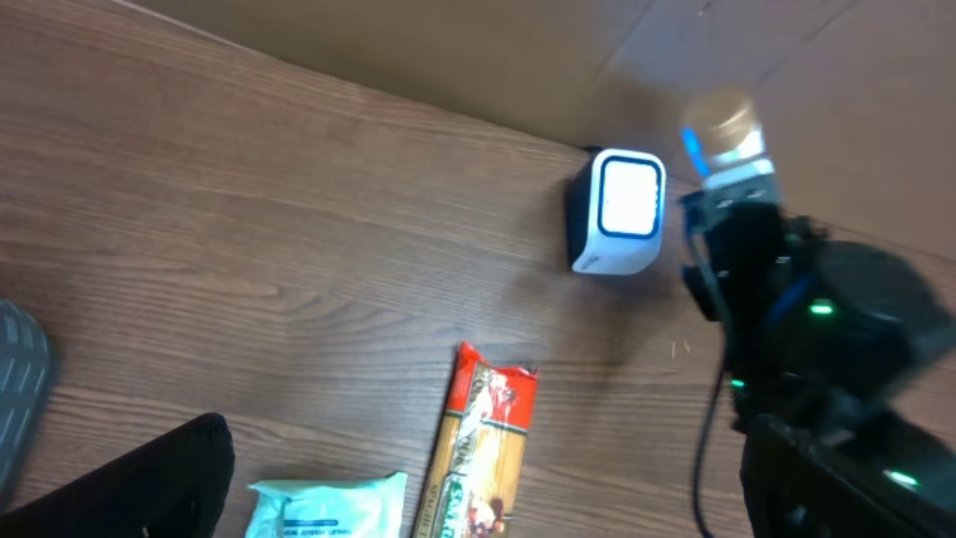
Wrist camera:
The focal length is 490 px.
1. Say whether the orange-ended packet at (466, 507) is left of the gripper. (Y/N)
Y
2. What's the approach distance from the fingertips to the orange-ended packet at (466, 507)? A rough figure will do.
about 9 inches
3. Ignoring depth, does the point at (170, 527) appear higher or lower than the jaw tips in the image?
lower
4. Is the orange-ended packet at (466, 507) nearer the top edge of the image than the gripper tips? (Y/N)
N
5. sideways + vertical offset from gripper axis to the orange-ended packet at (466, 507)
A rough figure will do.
1 inch to the left, 12 inches down
